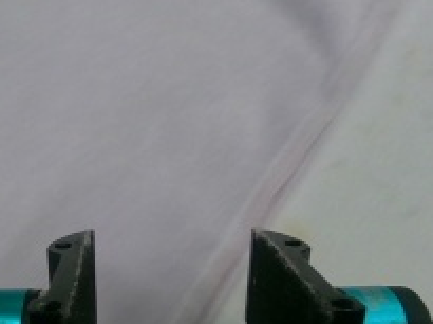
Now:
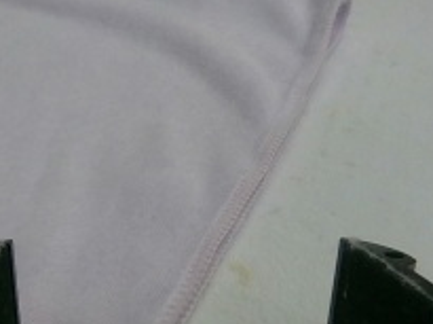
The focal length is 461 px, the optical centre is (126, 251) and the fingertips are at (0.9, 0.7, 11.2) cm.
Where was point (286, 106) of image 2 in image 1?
[359, 40]
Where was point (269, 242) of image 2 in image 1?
[330, 199]
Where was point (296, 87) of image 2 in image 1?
[375, 14]
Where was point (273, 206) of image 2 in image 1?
[337, 157]
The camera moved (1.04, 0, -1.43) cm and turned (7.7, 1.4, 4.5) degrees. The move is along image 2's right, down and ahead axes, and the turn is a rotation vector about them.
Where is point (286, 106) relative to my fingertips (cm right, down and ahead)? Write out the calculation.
Same point in image 1: (359, 40)
Lens distortion: small
With the camera's turn undone = (359, 40) rotated by (-7.7, -1.4, -4.5) degrees = (320, 97)
Parallax in x = 320 - 286 = 34 px
Pixels from centre = 320 - 126 = 194 px
Depth = (focal length × move right - pixels from centre × move ahead) / parallax = (461 × 1.04 - 194 × (-1.43)) / 34 = (479.44 - (-277.42)) / 34 = 756.86 / 34 = 22.3 cm
Right of the camera = (x - centre x) × depth / focal length = (286 - 126) × 22.3 / 461 = 7.7 cm
Down from the camera = (y - centre y) × depth / focal length = (106 - 251) × 22.3 / 461 = -7.0 cm
From the fingertips = (right, down, depth) - fingertips = (7.7, -7.0, 22.3) - (0.9, 0.7, 11.2) = (6.8, -7.7, 11.1) cm
Would closing now pinch that exact spot? no
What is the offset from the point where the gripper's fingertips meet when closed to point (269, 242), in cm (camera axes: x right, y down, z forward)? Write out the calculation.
Same point in image 1: (330, 199)
Lens distortion: small
With the camera's turn undone = (330, 199) rotated by (-7.7, -1.4, -4.5) degrees = (313, 246)
Parallax in x = 313 - 269 = 44 px
Pixels from centre = 313 - 126 = 187 px
Depth = (focal length × move right - pixels from centre × move ahead) / parallax = (461 × 1.04 - 187 × (-1.43)) / 44 = (479.44 - (-267.41)) / 44 = 746.85 / 44 = 17.0 cm
Right of the camera = (x - centre x) × depth / focal length = (269 - 126) × 17.0 / 461 = 5.3 cm
Down from the camera = (y - centre y) × depth / focal length = (242 - 251) × 17.0 / 461 = -0.3 cm
From the fingertips = (right, down, depth) - fingertips = (5.3, -0.3, 17.0) - (0.9, 0.7, 11.2) = (4.4, -1.0, 5.8) cm
Would closing now pinch that exact spot? no
